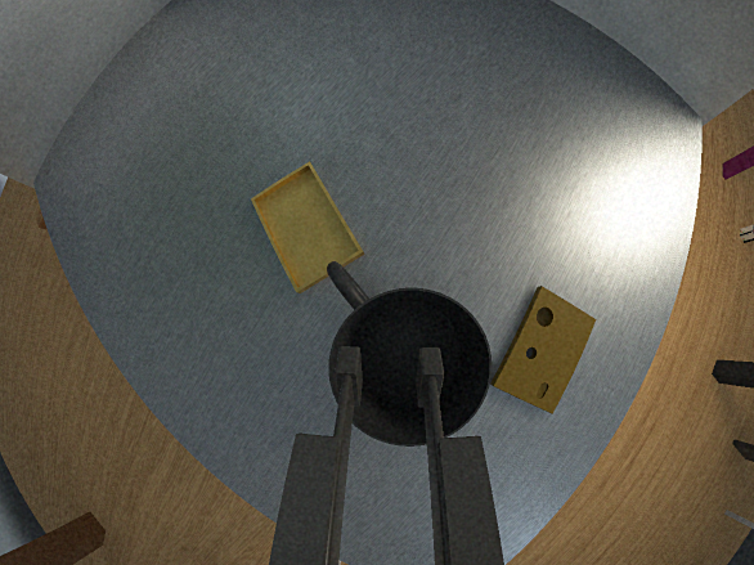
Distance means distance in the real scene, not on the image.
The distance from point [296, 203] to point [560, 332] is 265 mm.
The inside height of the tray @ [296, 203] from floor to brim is 8 mm.
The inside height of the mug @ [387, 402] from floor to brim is 76 mm.
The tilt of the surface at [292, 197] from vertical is 90°.
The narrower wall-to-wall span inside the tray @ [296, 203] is 61 mm.
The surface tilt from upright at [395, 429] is 1°.
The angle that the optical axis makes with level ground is 83°.
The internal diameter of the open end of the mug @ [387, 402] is 92 mm.
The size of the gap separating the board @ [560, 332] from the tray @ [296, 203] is 150 mm.
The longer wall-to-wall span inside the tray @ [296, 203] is 96 mm.
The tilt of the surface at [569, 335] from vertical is 90°.
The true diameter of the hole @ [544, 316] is 17 mm.
